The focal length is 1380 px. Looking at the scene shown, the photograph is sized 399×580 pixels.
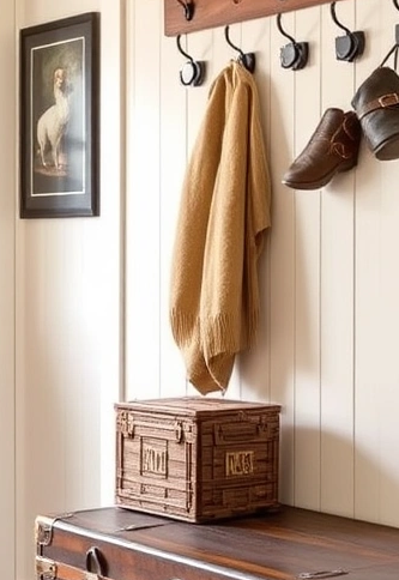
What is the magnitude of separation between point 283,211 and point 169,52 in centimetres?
62

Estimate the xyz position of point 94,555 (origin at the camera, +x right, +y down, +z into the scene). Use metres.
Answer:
(-0.22, 0.56, 2.89)

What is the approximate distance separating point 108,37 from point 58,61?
0.40 metres

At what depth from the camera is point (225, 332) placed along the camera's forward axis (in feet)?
10.5

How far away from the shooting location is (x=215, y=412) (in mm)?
2992

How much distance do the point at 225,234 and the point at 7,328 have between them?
4.79ft

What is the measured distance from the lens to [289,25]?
3.20 meters

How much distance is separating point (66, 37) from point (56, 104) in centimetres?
20

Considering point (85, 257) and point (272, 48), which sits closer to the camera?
point (272, 48)

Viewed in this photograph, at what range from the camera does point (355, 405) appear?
9.97 feet

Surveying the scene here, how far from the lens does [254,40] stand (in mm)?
3311

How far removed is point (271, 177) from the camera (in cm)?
326

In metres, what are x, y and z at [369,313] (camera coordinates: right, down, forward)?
(0.37, 0.05, 3.00)

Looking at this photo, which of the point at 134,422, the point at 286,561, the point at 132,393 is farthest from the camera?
the point at 132,393

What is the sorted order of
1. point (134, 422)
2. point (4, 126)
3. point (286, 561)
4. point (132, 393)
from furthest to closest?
1. point (4, 126)
2. point (132, 393)
3. point (134, 422)
4. point (286, 561)

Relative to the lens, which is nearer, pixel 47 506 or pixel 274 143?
pixel 274 143

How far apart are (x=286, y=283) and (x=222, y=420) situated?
398 mm

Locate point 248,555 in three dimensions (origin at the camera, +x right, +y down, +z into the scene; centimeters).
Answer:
(9, 51, 265)

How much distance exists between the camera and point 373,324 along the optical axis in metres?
2.99

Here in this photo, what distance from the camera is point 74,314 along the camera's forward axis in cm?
418

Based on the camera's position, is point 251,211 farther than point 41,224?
No

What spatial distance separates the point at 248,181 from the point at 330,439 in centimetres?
63

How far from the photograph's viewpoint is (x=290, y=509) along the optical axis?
316cm
